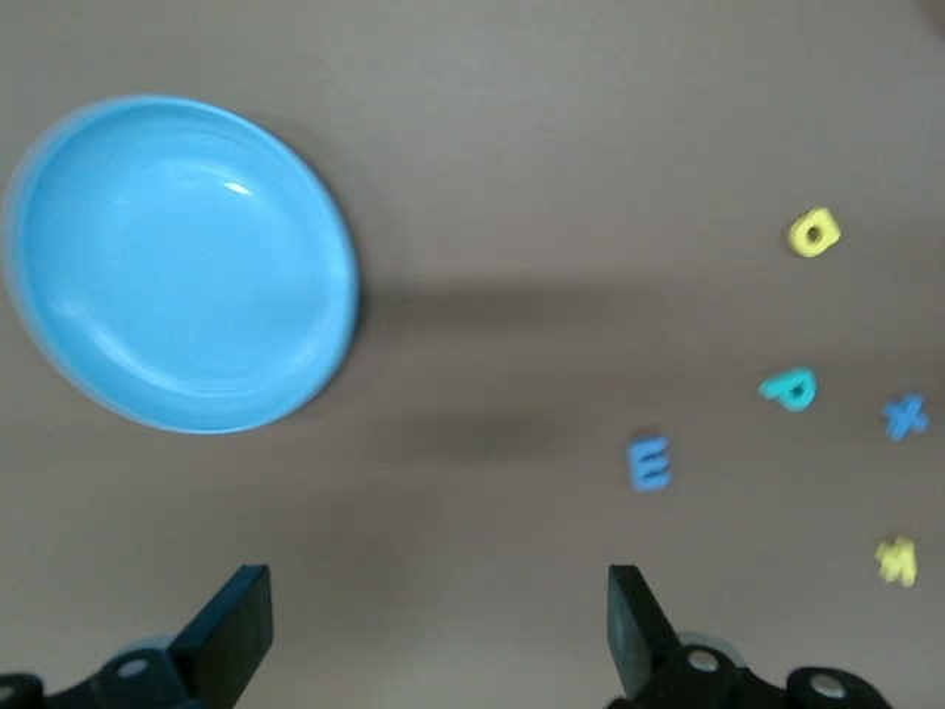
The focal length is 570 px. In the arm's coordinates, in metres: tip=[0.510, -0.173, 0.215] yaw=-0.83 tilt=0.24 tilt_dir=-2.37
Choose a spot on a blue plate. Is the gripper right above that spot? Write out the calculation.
Blue plate: at (182, 269)
Where the gripper would land: (457, 346)
Error right in the image ≈ -0.168 m
Error up in the image ≈ 0.055 m
Image right, in the arm's axes = (cos(yaw), sin(yaw)) = (cos(-0.83), sin(-0.83)) = (0.675, -0.738)
Image up, in the arm's axes = (-sin(yaw), cos(yaw)) = (0.738, 0.675)
Move = error right × image right + error up × image up = -0.168 × (0.675, -0.738) + 0.055 × (0.738, 0.675) = (-0.073, 0.161) m
New position = tip + move = (0.510, -0.173) + (-0.073, 0.161) = (0.437, -0.012) m
Distance to move = √((-0.073)² + 0.161²) = 0.177 m
Lined up (within 0.02 m)? 0.177 ≥ 0.02, so no
